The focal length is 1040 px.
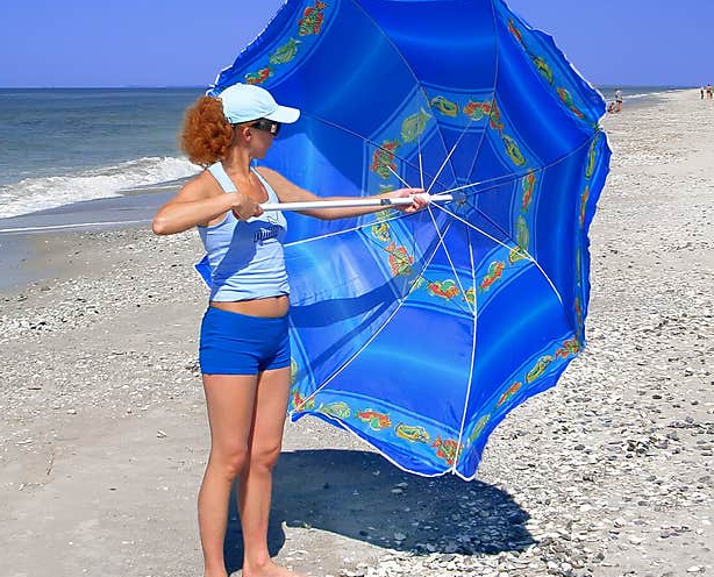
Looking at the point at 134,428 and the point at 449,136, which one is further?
the point at 134,428

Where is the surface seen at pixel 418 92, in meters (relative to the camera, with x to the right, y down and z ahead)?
(0.29, -0.95, 5.05)

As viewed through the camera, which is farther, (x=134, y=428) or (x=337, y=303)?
(x=134, y=428)

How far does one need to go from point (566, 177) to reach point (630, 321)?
461cm

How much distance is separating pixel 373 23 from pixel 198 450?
302cm

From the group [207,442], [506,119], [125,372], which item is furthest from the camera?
[125,372]

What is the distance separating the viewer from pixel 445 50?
4.75m

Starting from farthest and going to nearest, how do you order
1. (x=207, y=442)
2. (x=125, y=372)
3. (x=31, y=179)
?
(x=31, y=179)
(x=125, y=372)
(x=207, y=442)

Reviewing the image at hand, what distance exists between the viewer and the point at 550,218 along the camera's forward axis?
16.6 ft

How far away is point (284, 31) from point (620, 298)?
20.4ft

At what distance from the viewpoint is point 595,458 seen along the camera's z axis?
625cm

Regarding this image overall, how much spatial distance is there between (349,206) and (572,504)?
2.21 meters

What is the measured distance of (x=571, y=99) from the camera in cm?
474

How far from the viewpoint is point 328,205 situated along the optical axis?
453 centimetres

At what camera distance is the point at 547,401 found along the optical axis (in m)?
7.27

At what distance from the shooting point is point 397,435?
5018mm

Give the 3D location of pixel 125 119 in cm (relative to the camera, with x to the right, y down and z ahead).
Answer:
(-1702, -1241, 7622)

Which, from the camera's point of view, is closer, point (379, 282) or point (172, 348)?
point (379, 282)

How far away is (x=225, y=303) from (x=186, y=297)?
6.81 m

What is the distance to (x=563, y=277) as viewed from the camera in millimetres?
5071

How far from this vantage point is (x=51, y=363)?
860 cm

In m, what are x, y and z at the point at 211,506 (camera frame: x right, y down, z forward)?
(-0.63, 0.94, 4.47)

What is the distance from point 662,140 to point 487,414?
3087 centimetres
